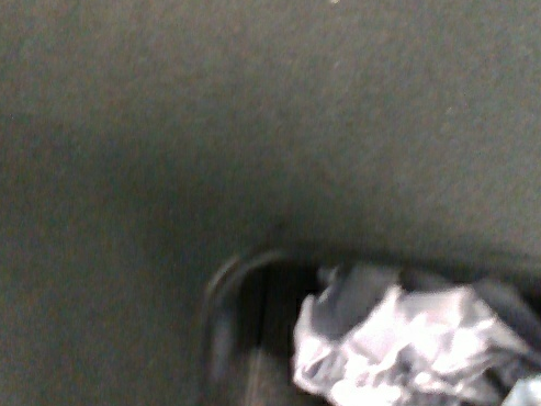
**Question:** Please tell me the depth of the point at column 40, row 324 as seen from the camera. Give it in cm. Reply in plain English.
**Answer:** Around 20.7 centimetres.

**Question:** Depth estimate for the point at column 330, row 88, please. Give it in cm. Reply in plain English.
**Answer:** Maybe 20.2 centimetres.

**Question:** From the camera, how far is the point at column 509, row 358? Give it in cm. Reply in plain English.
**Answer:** Roughly 15.0 centimetres from the viewpoint.

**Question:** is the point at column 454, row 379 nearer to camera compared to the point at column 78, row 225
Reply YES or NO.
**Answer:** YES

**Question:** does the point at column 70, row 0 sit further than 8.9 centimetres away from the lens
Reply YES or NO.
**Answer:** YES

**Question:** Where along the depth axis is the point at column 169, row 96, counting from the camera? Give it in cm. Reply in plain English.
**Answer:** 20.4 centimetres, roughly.

